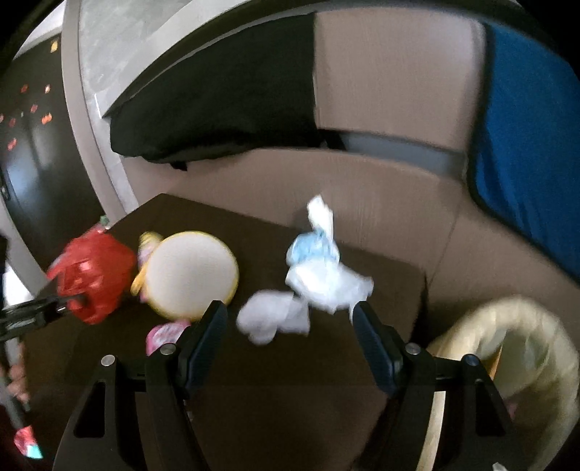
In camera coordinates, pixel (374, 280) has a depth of 9in.
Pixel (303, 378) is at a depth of 6in.
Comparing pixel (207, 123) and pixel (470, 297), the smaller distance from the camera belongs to pixel (470, 297).
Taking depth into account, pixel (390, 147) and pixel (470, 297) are 8in apart.
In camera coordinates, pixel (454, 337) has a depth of 5in.
